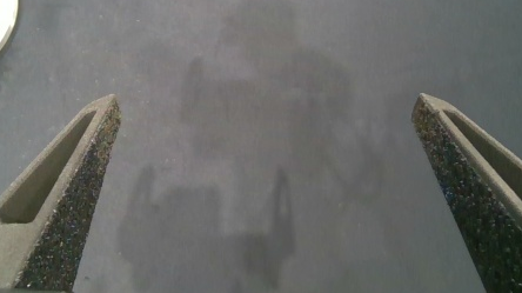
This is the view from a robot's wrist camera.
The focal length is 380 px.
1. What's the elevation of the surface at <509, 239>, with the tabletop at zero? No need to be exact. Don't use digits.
twenty-two centimetres
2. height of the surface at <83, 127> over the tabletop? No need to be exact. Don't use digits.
eighteen centimetres
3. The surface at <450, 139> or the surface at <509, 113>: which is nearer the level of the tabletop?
the surface at <509, 113>
